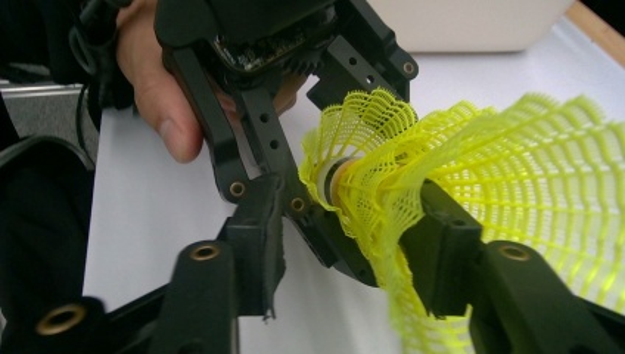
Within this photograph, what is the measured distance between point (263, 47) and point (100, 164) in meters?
0.15

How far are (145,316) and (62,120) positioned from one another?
4.099 ft

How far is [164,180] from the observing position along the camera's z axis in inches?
7.92

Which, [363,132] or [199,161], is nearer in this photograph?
[363,132]

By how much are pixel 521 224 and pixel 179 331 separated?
10.9cm

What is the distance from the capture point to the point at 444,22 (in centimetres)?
27.3

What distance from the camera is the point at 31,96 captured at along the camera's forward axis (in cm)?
105.4

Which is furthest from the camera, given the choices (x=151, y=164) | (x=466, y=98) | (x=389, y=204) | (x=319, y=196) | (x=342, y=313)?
(x=466, y=98)

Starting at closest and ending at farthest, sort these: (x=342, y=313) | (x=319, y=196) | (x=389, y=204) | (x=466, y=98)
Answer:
1. (x=389, y=204)
2. (x=319, y=196)
3. (x=342, y=313)
4. (x=466, y=98)

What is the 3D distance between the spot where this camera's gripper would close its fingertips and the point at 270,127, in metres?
0.04

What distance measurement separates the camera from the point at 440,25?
0.903 ft

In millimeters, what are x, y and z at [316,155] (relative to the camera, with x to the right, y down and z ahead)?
(2, -9, 139)

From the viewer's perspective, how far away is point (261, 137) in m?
0.12

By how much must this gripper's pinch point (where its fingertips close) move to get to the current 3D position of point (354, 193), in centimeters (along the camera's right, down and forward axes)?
(0.7, 0.0, 1.1)

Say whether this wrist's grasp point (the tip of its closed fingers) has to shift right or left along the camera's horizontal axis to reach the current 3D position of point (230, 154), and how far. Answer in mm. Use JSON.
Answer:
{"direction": "left", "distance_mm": 38}

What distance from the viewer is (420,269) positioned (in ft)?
0.27

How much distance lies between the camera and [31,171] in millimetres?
291

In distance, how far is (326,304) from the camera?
0.17 metres

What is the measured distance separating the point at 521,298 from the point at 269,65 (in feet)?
0.34

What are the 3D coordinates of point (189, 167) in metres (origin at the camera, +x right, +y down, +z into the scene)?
(-0.080, -0.006, 0.209)

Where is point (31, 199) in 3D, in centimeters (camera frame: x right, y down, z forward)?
(-23.7, 1.9, 26.9)

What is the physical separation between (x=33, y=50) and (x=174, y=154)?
156mm

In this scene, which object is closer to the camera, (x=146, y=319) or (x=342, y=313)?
(x=146, y=319)

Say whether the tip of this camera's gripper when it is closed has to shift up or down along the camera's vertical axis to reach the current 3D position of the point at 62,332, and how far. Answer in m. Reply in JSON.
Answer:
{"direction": "down", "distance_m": 0.019}

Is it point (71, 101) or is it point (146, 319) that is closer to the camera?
point (146, 319)

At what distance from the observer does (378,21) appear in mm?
137

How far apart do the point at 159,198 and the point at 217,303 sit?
0.16 metres
